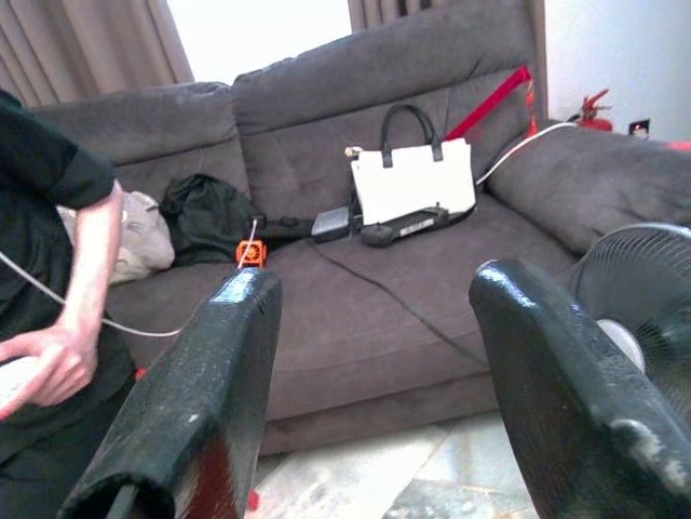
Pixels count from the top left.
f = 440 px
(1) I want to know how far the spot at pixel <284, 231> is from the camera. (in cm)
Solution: approximately 110.6 centimeters
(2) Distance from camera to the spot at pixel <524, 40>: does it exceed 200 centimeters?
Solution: no
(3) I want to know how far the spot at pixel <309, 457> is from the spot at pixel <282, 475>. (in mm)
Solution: approximately 72 millimeters
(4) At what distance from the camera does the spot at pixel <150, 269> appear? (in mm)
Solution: approximately 1086 millimeters
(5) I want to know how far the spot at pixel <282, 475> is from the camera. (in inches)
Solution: approximately 40.0 inches
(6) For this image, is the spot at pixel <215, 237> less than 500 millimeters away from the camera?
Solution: no
